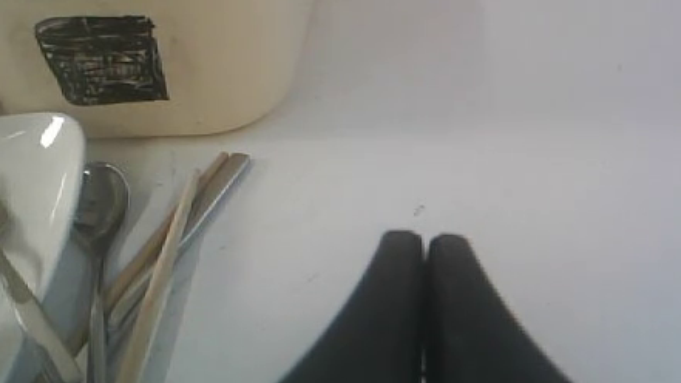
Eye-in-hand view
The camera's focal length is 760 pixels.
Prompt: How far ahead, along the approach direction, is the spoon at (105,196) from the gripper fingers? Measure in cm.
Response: Around 20.9 cm forward.

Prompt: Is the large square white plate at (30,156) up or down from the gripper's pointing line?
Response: The gripper should go down.

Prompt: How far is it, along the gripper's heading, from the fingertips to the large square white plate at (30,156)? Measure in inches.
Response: Approx. 8.6 in.

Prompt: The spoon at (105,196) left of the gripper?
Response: yes

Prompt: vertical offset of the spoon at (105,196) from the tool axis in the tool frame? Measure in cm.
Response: You'd move 10.0 cm down.

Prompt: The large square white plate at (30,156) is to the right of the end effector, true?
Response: no

